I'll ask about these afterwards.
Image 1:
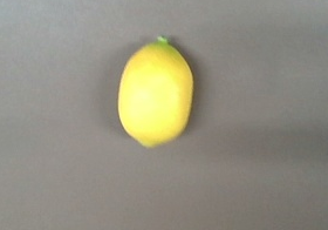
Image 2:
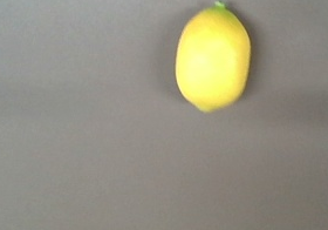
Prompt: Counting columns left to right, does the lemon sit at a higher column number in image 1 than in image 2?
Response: No.

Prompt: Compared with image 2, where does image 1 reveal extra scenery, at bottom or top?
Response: Top.

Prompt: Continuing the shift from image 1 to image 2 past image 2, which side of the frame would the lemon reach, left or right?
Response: Right.

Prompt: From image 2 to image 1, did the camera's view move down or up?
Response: Up.

